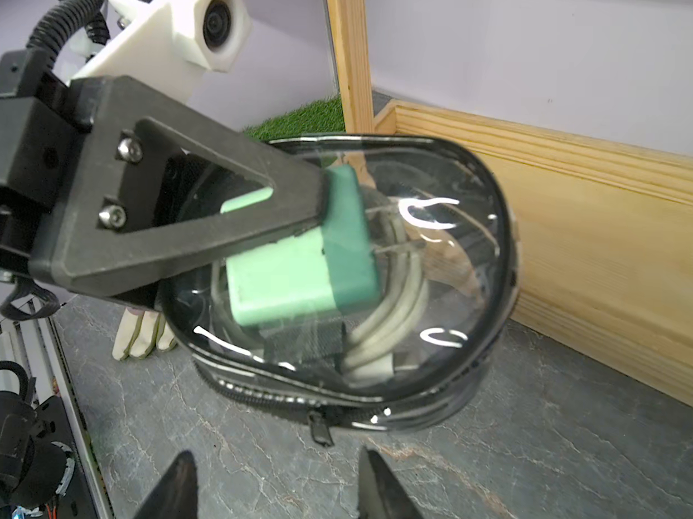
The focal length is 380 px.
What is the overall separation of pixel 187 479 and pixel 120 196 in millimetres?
72

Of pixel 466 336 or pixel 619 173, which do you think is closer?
pixel 466 336

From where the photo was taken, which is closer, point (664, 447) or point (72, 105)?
point (72, 105)

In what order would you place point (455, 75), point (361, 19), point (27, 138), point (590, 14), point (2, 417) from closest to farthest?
point (27, 138) < point (2, 417) < point (361, 19) < point (590, 14) < point (455, 75)

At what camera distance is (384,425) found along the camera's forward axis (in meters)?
0.099

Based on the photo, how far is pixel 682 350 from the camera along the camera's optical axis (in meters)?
0.361

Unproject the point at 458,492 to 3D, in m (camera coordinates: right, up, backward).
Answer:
(0.094, -0.193, -0.358)

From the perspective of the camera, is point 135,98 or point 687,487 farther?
point 687,487

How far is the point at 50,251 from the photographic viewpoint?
91 mm

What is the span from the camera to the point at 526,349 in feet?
1.412

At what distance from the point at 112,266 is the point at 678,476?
0.447 m

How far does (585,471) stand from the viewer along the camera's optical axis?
1.191ft

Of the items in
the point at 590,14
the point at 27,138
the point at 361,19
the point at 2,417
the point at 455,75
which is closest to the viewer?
the point at 27,138

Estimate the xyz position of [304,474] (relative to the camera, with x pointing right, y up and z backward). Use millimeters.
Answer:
(-45, -201, -374)

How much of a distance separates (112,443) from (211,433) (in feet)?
0.422

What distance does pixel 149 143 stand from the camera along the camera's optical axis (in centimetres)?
10.6

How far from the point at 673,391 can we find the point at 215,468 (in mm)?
429

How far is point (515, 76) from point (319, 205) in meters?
0.612

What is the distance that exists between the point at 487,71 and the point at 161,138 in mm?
634

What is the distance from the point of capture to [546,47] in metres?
0.565

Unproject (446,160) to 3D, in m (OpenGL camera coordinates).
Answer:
(0.027, 0.027, -0.116)

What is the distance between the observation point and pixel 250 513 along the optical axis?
0.356 m

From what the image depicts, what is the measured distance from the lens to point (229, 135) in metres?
0.106
